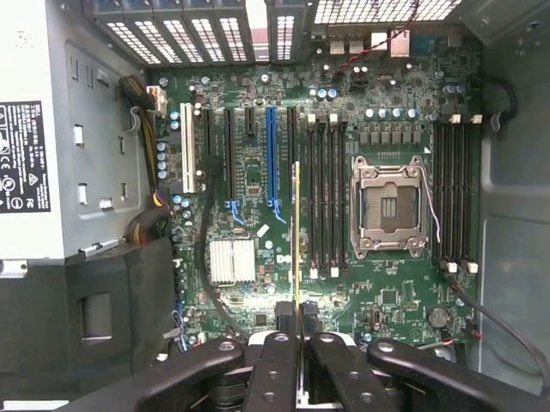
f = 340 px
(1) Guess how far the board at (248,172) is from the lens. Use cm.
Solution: 34.0 cm
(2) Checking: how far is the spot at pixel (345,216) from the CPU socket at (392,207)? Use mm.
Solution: 48 mm
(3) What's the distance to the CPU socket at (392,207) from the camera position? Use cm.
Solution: 33.7 cm
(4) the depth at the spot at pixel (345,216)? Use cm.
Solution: 34.0 cm
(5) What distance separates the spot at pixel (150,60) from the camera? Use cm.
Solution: 31.2 cm
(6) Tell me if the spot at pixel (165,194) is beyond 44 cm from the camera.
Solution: no
